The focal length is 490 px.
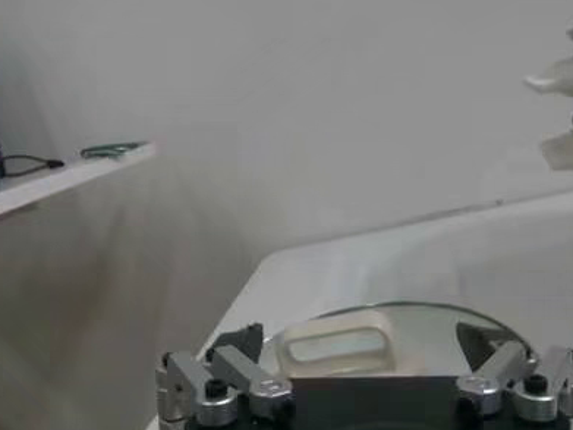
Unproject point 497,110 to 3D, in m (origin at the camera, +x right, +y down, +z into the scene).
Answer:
(0.295, -0.145, 0.652)

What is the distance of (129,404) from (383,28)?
2.739ft

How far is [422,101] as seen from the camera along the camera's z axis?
67.4cm

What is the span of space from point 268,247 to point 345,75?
0.298 m

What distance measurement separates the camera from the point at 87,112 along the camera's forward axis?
0.810 m

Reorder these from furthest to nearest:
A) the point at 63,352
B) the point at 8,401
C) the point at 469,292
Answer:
the point at 8,401, the point at 63,352, the point at 469,292

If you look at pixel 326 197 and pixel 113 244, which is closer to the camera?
pixel 326 197

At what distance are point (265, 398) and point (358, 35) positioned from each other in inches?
24.02

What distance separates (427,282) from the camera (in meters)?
0.520

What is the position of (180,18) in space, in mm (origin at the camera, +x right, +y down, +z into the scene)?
(-152, -286, 725)

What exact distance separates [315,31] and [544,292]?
46.1 centimetres

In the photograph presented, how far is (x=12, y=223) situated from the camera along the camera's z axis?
0.913 metres

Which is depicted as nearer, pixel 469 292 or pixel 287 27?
pixel 469 292

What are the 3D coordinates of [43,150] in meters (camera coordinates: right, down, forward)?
(-0.406, -0.108, 0.852)

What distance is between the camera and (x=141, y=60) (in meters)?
0.761

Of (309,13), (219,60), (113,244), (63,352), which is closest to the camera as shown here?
(309,13)

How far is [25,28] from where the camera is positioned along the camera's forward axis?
79.3 centimetres

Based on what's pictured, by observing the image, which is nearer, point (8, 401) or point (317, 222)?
point (317, 222)

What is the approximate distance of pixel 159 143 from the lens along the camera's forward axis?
796 mm

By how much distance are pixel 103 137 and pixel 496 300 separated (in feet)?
2.146

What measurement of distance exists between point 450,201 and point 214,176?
1.218ft

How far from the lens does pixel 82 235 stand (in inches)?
34.82

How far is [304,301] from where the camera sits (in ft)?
1.868
